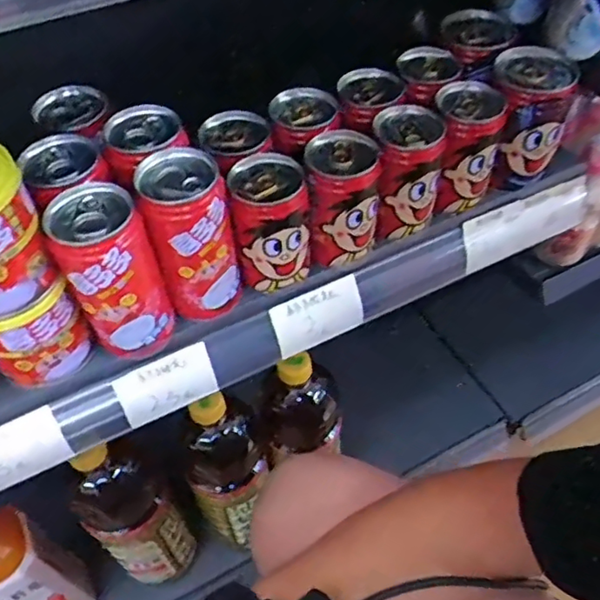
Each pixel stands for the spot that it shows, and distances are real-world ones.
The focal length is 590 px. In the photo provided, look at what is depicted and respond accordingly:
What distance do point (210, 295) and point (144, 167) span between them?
3.67 inches

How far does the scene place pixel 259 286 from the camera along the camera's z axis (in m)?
0.424

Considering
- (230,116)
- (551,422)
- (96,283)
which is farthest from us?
(551,422)

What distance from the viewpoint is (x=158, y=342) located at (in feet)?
1.298

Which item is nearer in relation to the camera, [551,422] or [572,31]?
[572,31]

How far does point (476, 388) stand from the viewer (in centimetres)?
82.6

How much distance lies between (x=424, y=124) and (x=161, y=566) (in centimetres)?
52.1

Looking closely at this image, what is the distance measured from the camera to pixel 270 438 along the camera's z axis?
1.967 ft

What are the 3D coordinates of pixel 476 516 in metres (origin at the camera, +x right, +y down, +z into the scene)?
(0.110, 0.134, 0.367)

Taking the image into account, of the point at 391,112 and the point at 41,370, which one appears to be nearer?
the point at 41,370

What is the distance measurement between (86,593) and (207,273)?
471 millimetres

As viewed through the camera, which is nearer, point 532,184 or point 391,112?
point 391,112

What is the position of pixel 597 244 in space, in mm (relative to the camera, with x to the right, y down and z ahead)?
(340, -63, 674)

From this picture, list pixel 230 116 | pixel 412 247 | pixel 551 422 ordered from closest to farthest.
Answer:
pixel 230 116
pixel 412 247
pixel 551 422

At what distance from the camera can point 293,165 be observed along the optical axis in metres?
0.381

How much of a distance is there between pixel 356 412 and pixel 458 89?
1.721ft

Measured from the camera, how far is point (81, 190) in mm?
335

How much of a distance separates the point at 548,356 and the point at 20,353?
67.2 cm

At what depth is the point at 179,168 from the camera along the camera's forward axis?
1.135ft

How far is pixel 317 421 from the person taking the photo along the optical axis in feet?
1.904

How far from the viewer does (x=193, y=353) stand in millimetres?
408

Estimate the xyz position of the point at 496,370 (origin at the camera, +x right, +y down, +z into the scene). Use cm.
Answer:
(26.9, 9.7, 80.9)

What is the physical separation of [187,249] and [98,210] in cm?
5.4
